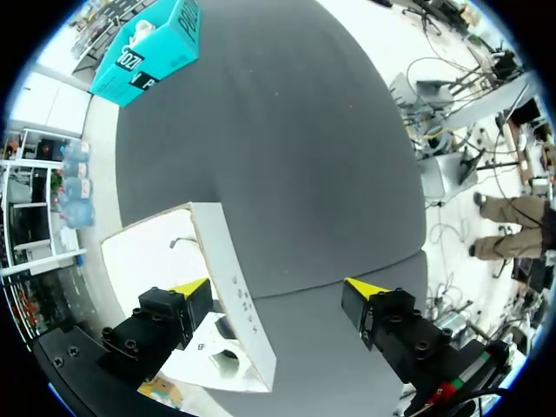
Find the distance between pixel [165, 77] and the camera. 32.0 centimetres.
How long would a straight line from pixel [205, 215] to the white shoebox near [235, 287] be? 12.6 centimetres.
What's the camera's distance to pixel [205, 215]? 25.3 centimetres.
farther from camera: pixel [373, 189] than pixel [210, 259]? Write 1 for yes and 0 for no. 1
Determine whether the white shoebox near [235, 287] is located at a distance greater than 69 centimetres from the camera. Write 1 for yes and 0 for no. 0
What's the distance from my viewpoint to pixel [307, 187]? 30.5 centimetres.
So how far away from us is pixel [240, 125] in this picture? 31.0 centimetres.
Distance of pixel [341, 339] from the lens? 31.3 centimetres.
